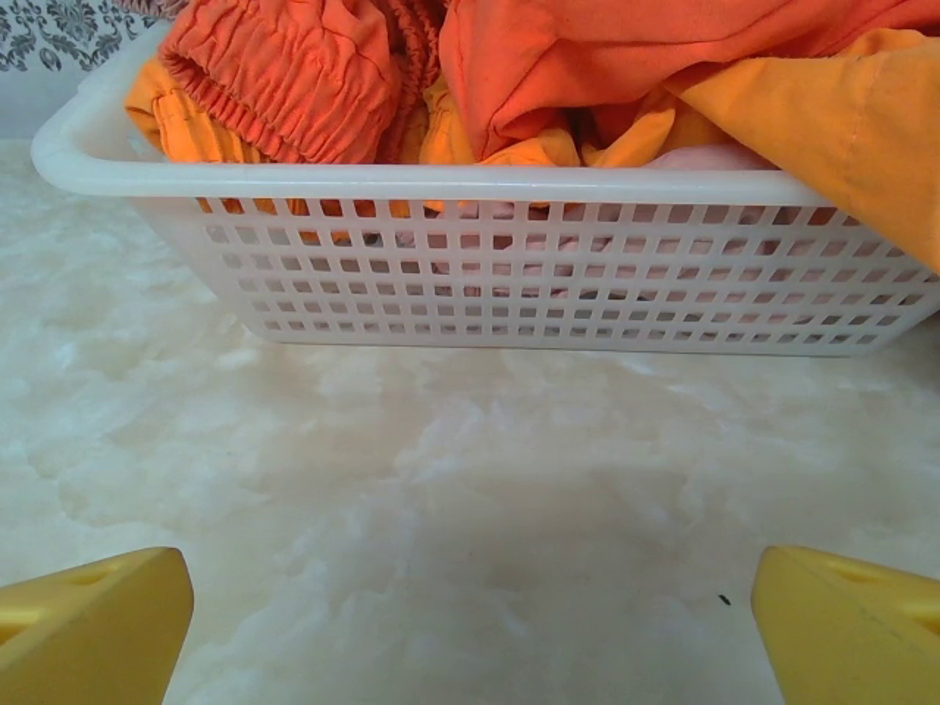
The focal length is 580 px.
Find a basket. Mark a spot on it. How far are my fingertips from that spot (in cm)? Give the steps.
Where the fingertips would meet: at (474, 577), depth ≈ 9.3 cm
Basket: at (514, 272), depth ≈ 20.1 cm
Forward = object depth − fingertip depth = 20.1 − 9.3 = 10.8 cm
Right of the fingertips ≈ 1.5 cm
Down from the fingertips ≈ -6.5 cm
Distance = √(forward² + right² + down²) = √(10.8² + 1.5² + (-6.5)²) = 12.7 cm
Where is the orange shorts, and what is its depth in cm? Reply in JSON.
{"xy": [588, 74], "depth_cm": 17.9}
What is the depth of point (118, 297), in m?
0.286
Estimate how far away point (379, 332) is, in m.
0.247
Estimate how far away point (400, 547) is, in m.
0.194
